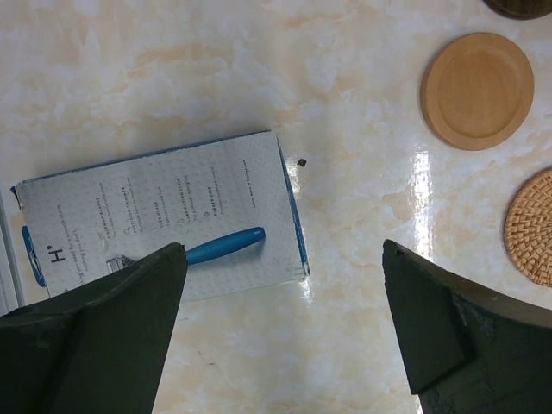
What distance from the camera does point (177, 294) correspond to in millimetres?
137

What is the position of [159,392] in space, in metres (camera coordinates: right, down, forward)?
(-0.107, 0.165, 0.298)

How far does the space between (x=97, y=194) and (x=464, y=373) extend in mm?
238

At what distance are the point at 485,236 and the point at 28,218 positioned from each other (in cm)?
36.0

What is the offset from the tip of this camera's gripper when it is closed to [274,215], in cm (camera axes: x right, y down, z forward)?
(-0.5, -1.4, 9.5)

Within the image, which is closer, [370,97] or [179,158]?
[179,158]

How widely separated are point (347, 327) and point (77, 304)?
0.255m

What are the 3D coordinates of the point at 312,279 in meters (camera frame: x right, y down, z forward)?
(0.027, 0.061, 0.288)

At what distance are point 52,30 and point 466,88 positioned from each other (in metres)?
0.321

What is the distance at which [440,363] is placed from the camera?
9.2cm

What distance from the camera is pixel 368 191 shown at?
0.915 ft

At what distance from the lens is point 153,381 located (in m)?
0.113

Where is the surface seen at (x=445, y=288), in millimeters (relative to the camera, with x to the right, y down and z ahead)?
(45, 22, 90)

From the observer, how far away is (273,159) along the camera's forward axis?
23.9 centimetres

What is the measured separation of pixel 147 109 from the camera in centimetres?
26.2

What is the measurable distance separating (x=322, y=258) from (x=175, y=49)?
20.3cm

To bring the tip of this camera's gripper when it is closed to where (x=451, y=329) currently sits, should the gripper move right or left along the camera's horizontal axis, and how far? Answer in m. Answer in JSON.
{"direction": "right", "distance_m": 0.043}

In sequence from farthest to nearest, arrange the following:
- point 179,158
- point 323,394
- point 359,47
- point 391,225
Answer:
point 323,394 > point 391,225 > point 359,47 > point 179,158

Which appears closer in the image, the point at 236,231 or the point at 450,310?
the point at 450,310

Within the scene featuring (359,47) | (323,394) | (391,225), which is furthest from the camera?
(323,394)

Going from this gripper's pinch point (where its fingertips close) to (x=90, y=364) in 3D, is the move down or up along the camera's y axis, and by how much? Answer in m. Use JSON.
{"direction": "down", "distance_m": 0.018}

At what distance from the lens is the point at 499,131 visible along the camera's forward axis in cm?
27.0

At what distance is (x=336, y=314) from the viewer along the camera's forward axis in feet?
0.964

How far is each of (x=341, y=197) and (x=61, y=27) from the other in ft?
0.825

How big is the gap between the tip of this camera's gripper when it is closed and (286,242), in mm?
100

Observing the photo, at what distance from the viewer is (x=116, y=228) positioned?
0.240m

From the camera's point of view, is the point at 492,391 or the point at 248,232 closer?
the point at 492,391
